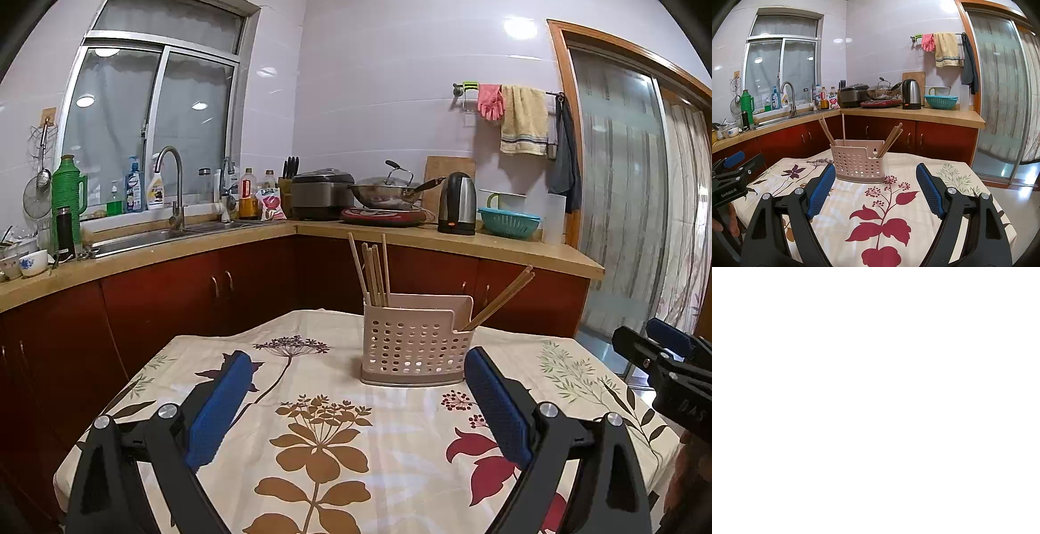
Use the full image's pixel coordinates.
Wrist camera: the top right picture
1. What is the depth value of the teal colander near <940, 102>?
The camera is 85 centimeters from the teal colander near <940, 102>.
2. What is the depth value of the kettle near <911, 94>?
The camera is 86 centimeters from the kettle near <911, 94>.
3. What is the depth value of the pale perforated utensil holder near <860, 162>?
The camera is 42 centimeters from the pale perforated utensil holder near <860, 162>.
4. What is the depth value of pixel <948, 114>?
The camera is 67 centimeters from pixel <948, 114>.
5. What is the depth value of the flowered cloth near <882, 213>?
The camera is 30 centimeters from the flowered cloth near <882, 213>.
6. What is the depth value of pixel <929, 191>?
The camera is 8 centimeters from pixel <929, 191>.
